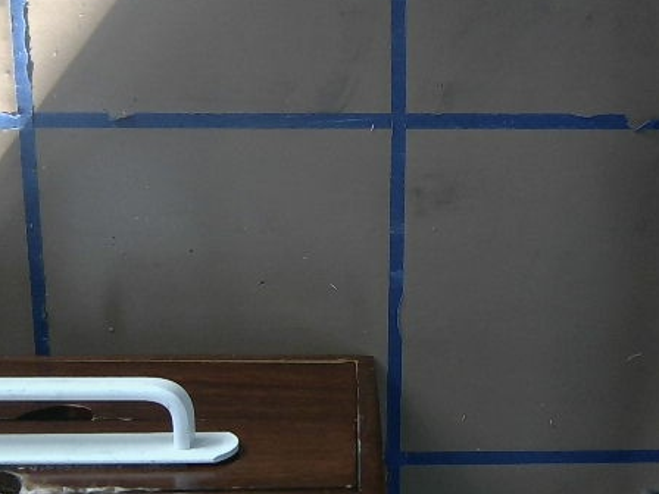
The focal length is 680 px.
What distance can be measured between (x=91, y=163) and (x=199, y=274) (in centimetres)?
9.9

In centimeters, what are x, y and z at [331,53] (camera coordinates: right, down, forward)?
(0.2, -12.4, 44.2)

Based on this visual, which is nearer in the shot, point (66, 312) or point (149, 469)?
point (149, 469)

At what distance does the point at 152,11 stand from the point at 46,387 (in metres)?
0.242

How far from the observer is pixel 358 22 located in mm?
439

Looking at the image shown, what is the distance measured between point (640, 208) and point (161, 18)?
337mm

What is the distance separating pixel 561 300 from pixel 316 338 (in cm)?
17.0

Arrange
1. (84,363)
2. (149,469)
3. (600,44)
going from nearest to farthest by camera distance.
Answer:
1. (149,469)
2. (600,44)
3. (84,363)

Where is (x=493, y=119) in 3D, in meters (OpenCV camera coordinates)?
(0.107, -0.083, 0.444)

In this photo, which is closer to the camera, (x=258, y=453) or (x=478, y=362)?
(x=258, y=453)

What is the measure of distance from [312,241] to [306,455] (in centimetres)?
17.2

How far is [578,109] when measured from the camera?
440 millimetres

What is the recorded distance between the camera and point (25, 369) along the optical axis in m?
0.451

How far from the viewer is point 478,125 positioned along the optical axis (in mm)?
444

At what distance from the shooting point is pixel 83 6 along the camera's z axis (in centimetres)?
44.5

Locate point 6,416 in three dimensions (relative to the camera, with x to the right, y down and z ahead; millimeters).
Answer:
(-179, 95, 390)

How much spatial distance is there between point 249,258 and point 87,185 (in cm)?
11.5

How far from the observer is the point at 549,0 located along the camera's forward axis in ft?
1.416

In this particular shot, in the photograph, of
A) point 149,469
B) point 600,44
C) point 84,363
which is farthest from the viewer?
point 84,363

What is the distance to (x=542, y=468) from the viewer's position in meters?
0.476

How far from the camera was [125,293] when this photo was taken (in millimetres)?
471

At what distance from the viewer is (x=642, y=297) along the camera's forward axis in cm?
45.6

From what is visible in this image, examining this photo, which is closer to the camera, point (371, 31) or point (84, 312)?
point (371, 31)
